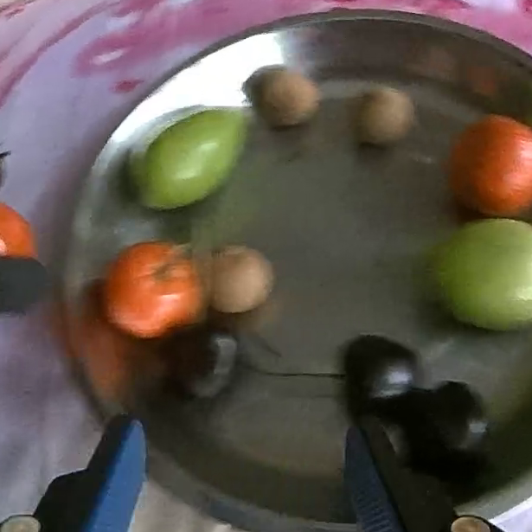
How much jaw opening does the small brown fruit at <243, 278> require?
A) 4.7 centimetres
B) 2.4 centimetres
B
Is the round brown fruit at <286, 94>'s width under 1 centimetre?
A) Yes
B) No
B
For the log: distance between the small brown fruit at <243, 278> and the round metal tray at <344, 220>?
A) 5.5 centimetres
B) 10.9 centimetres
A
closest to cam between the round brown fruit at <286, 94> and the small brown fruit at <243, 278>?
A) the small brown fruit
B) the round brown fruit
A
